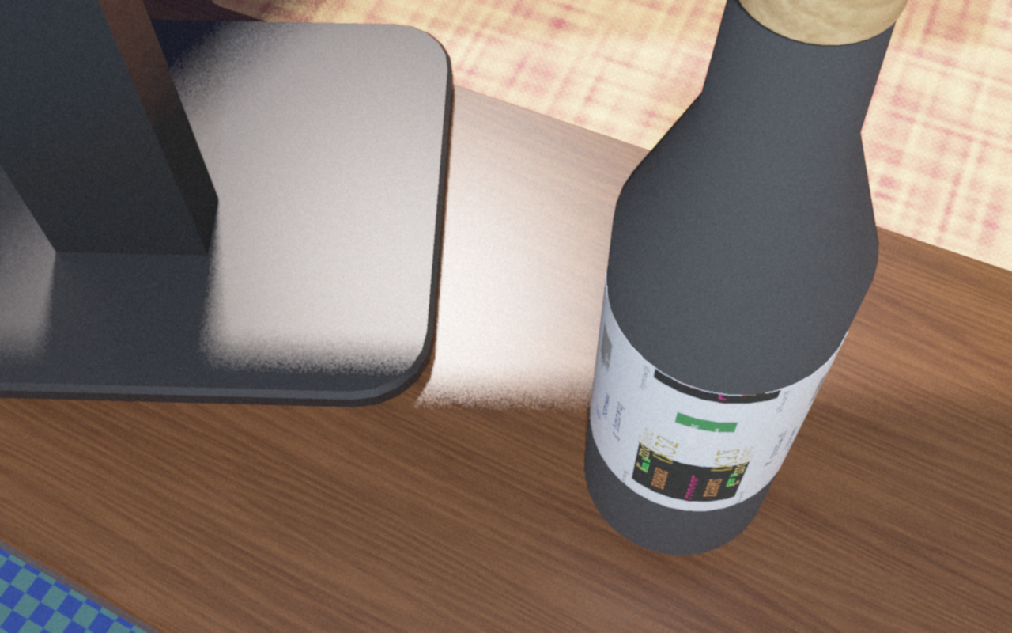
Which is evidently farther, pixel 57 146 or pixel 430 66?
pixel 430 66

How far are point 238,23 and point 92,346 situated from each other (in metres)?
0.153

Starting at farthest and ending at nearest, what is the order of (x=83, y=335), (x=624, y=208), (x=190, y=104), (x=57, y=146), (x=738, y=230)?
(x=190, y=104) > (x=83, y=335) > (x=57, y=146) > (x=624, y=208) > (x=738, y=230)

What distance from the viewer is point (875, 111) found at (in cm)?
45.6

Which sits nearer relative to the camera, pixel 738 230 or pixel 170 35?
pixel 738 230

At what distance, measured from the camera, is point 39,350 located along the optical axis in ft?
1.296

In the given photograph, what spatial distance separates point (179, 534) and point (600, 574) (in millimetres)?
135

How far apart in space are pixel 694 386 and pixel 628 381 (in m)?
0.024

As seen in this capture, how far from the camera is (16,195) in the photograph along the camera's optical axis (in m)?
0.428

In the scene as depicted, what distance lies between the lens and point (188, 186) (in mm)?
389

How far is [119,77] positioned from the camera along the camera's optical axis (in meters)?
0.332

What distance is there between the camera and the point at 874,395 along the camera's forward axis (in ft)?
1.293

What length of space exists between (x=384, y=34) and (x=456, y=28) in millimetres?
33

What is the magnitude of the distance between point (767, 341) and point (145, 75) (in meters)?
0.205

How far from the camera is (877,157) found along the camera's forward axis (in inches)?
17.50

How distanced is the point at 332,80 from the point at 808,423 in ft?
0.731

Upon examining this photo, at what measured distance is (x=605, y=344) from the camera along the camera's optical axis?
29.5 cm

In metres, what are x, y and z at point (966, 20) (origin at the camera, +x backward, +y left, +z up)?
(-0.479, -0.191, 0.123)

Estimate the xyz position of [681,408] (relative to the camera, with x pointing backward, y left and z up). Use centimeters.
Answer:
(-27.9, -4.2, -2.2)

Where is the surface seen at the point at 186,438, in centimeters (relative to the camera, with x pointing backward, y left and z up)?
(-38.9, 10.8, -4.1)

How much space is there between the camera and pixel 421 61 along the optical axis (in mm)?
458

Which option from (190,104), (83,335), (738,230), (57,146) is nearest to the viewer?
(738,230)

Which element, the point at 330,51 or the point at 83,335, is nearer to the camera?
the point at 83,335
